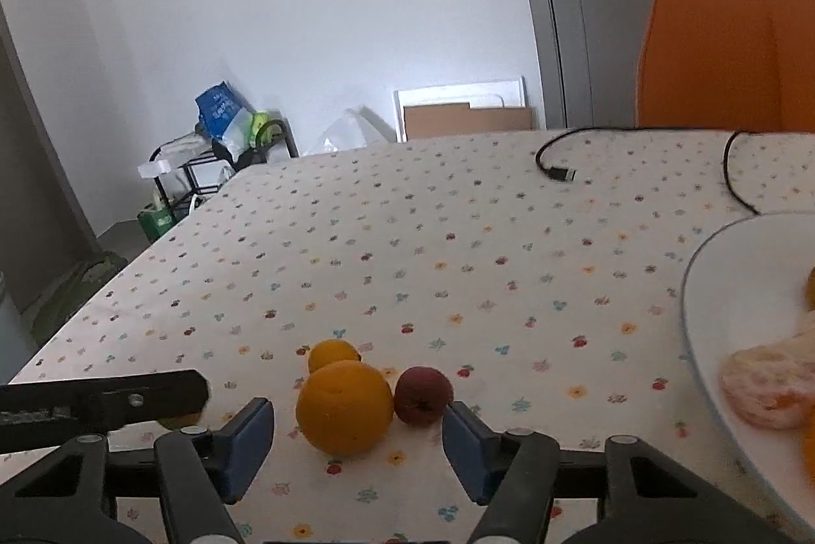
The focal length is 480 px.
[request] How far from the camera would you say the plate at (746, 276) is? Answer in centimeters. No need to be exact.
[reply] 18
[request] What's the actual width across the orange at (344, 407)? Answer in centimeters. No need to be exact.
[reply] 4
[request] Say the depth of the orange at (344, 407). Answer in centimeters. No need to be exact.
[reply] 18
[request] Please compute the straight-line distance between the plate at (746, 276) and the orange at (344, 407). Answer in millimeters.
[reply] 198
